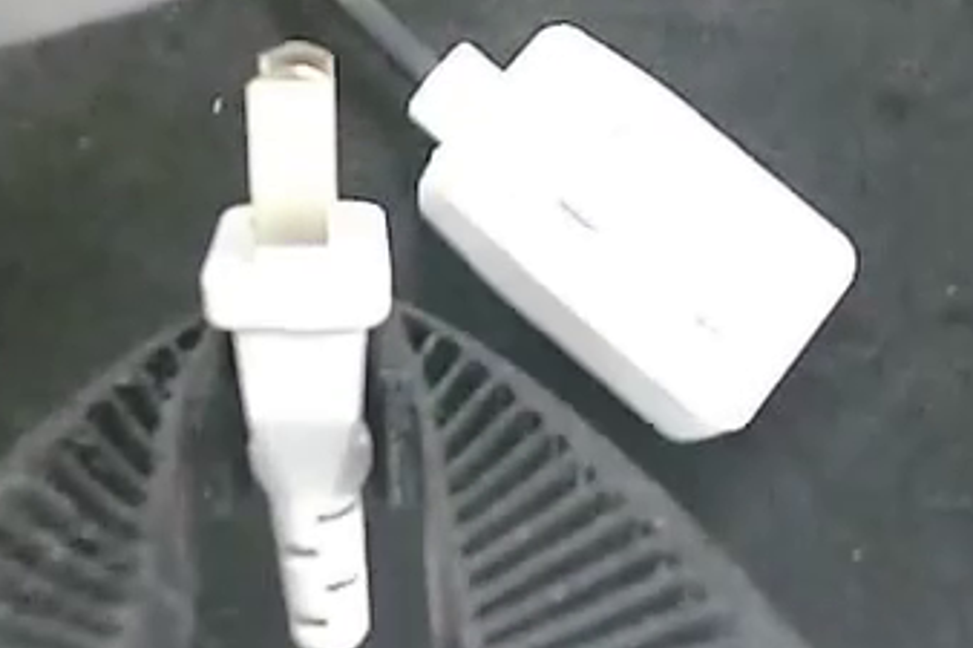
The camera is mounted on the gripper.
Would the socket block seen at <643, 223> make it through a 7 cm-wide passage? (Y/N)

Y

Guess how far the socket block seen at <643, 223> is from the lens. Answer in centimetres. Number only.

15.6

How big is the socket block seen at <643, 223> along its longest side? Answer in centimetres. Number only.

5.7

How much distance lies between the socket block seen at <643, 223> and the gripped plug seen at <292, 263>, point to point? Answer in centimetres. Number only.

5.7

